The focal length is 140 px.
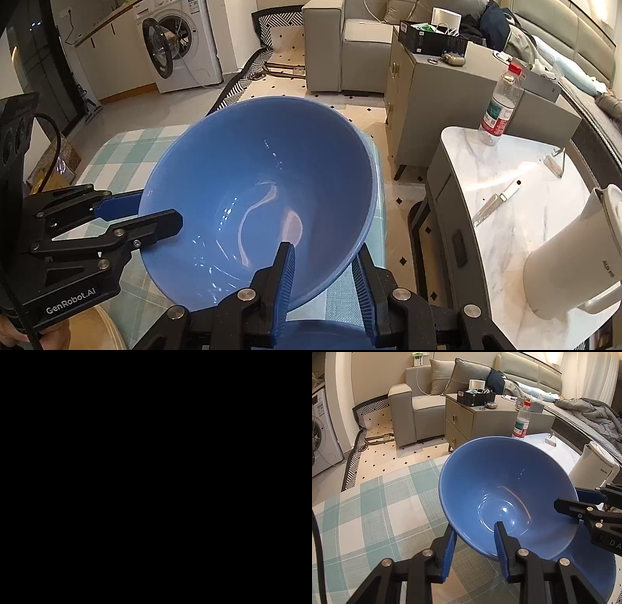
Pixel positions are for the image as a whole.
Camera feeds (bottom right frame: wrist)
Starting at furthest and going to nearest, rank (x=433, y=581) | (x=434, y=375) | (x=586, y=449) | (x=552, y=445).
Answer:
(x=434, y=375) > (x=552, y=445) > (x=586, y=449) > (x=433, y=581)

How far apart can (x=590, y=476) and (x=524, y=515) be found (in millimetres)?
386

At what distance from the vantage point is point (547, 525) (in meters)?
0.152

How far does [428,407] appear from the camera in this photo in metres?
1.023

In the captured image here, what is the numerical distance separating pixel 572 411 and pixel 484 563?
7.338 feet

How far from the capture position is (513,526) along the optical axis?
0.181 metres

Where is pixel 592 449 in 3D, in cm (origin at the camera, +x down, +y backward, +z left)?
(-11.0, -32.4, -42.1)

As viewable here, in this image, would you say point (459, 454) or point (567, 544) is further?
point (459, 454)

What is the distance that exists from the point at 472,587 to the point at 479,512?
12.6cm

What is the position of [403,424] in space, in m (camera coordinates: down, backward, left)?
(-0.450, -1.018, 0.530)

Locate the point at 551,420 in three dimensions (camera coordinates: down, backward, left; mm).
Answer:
(-454, -847, -625)

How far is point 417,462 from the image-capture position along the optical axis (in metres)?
1.054

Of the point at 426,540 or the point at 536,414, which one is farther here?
the point at 536,414

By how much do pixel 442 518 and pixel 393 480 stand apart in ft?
0.541

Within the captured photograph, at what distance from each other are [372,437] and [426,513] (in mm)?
1591

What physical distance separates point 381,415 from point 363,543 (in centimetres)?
179.7

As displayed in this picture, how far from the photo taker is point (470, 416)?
63.6cm

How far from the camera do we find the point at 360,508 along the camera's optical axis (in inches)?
9.87

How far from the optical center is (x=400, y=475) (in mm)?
330

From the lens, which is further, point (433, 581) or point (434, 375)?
point (434, 375)

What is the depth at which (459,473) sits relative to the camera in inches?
6.67

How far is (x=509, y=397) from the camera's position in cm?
90.7

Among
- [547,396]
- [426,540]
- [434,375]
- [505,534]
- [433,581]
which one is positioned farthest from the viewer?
[547,396]
